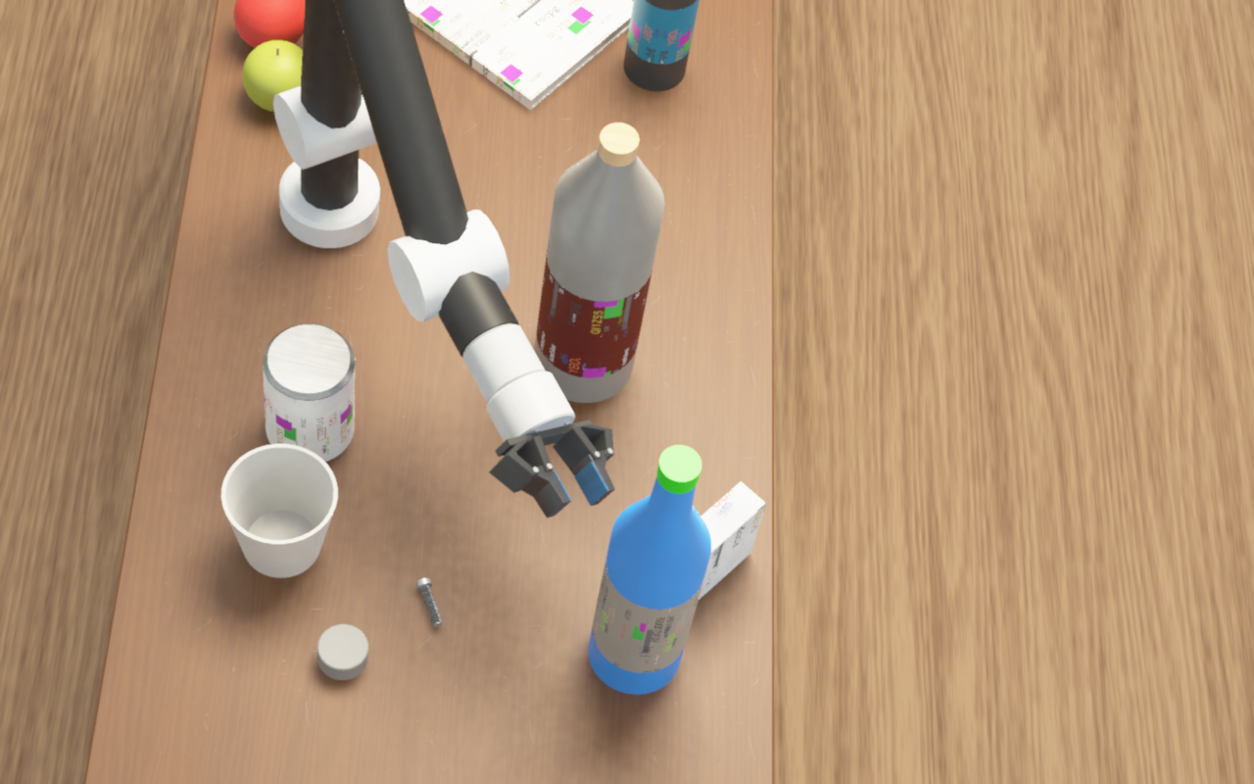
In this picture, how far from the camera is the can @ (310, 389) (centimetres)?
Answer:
187
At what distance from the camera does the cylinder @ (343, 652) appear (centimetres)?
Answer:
184
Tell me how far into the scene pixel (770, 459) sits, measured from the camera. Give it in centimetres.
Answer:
201
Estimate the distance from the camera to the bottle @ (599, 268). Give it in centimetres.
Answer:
185
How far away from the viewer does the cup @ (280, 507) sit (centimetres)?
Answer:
192
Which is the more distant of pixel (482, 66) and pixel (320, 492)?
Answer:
pixel (482, 66)
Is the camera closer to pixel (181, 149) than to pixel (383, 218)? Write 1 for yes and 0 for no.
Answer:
0
